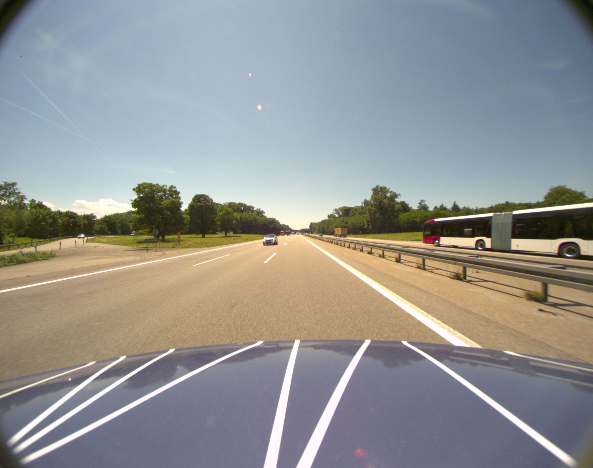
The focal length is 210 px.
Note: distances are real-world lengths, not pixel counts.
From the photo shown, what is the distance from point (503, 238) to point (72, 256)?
1491 inches

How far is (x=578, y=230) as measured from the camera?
46.2 feet

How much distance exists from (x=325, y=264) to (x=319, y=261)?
114 cm

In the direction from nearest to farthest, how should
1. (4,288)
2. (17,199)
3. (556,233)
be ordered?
(4,288) < (556,233) < (17,199)

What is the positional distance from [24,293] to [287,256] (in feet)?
38.6

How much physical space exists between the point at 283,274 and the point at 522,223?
18698 millimetres

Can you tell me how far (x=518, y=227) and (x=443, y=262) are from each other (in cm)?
1502

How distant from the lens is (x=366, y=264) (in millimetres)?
10566

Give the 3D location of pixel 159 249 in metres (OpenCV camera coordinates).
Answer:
(-17.56, 1.74, 26.53)

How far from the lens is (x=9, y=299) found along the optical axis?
6.31 metres

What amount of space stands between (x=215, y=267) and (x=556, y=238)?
22.0 metres

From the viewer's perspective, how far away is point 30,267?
1327 centimetres

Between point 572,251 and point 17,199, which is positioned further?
point 17,199

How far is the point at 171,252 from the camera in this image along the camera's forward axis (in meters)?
22.6

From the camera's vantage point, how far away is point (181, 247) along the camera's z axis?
28.9 m

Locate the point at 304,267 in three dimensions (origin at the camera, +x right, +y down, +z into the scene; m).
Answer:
(0.34, 1.50, 9.93)

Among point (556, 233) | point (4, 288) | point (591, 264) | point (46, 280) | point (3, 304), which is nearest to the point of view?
point (3, 304)

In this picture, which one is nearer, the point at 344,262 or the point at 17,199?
the point at 344,262

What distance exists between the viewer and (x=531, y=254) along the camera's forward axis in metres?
16.7

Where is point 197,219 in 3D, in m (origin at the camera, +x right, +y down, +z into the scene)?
(-37.09, -6.39, 76.74)

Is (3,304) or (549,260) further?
(549,260)

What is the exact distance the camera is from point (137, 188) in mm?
41605

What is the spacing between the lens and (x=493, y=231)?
66.0ft
